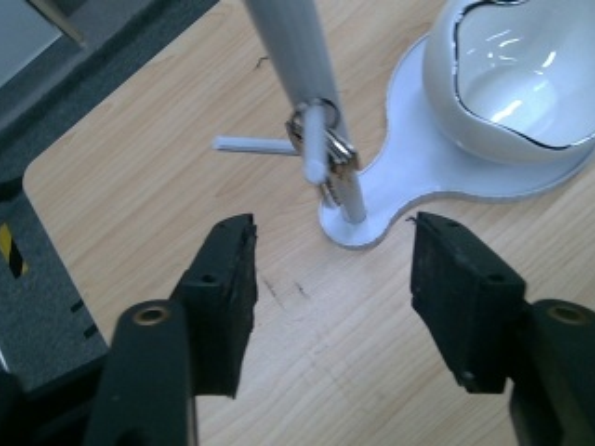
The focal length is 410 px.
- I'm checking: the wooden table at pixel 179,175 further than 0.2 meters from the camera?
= yes
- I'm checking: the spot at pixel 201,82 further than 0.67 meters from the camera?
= no
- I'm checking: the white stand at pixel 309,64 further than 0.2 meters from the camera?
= no
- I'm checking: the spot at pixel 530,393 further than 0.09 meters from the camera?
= no
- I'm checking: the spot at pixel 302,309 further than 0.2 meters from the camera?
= yes
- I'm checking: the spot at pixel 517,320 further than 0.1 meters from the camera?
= no
